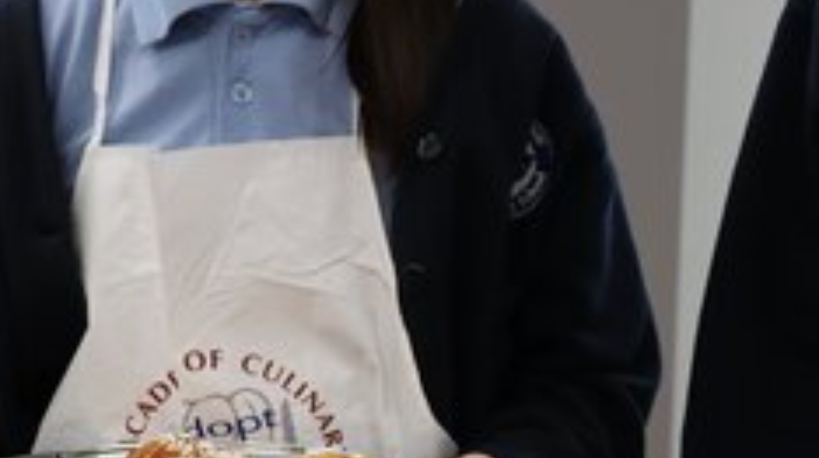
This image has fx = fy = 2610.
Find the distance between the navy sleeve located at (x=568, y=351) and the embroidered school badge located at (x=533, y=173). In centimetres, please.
Roughly 12 cm.

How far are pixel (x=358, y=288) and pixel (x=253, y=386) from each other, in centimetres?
Roughly 9 cm.

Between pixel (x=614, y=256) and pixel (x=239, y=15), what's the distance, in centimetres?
Roughly 28 cm.

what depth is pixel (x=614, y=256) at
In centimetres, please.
Roughly 168 cm.

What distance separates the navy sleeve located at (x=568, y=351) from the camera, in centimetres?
Roughly 167 cm.

